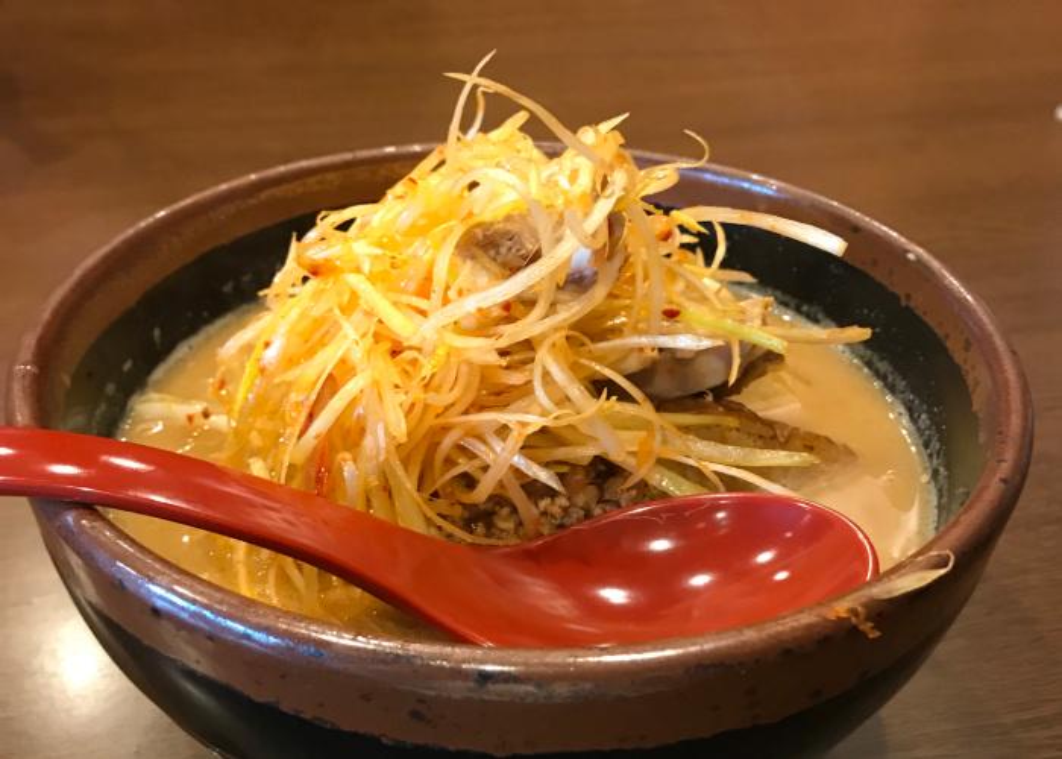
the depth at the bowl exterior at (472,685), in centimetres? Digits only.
25.4
